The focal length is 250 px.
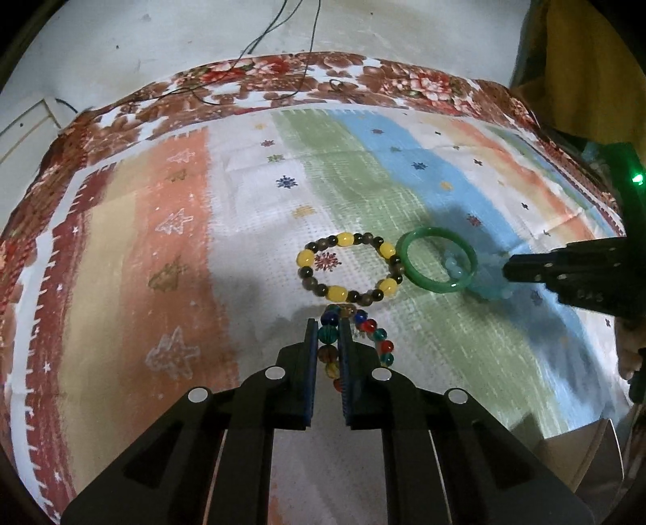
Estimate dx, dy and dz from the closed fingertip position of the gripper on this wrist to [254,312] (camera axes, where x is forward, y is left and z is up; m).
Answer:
(0.035, 0.050, 0.003)

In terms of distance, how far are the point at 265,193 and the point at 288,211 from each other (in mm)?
40

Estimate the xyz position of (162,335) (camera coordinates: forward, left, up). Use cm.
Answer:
(14.5, 11.8, -4.9)

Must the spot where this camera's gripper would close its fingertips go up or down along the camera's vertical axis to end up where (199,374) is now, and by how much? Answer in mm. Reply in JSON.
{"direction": "down", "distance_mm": 35}

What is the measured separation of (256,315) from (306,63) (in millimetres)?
791

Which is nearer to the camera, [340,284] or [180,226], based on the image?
[340,284]

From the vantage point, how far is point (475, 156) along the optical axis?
14.76 inches

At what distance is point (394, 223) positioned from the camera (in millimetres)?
235

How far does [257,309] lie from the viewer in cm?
16.7

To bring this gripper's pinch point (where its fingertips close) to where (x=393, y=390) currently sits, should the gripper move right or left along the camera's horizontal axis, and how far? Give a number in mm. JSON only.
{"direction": "right", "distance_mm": 20}

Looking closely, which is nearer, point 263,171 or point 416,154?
point 263,171

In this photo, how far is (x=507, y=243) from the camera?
236 mm

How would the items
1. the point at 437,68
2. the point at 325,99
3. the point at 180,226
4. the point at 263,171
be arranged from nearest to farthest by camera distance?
the point at 180,226 < the point at 263,171 < the point at 325,99 < the point at 437,68

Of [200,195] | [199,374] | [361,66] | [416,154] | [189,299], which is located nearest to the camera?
[199,374]

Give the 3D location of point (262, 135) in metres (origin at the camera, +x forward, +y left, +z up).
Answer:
(0.332, 0.098, 0.199)

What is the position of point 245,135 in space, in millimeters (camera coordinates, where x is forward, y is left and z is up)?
(333, 127, 205)

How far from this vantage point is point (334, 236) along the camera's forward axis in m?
0.211

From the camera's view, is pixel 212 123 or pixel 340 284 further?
pixel 212 123

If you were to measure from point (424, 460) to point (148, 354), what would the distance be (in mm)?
177

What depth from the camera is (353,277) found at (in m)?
0.193

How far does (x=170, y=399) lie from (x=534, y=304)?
1.063ft

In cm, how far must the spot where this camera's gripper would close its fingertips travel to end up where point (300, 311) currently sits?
4.3

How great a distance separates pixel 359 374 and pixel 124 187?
1.214 feet

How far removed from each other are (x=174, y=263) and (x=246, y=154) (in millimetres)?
186

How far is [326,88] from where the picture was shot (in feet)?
1.767

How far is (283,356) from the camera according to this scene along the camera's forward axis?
0.303 ft

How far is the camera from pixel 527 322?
173 mm
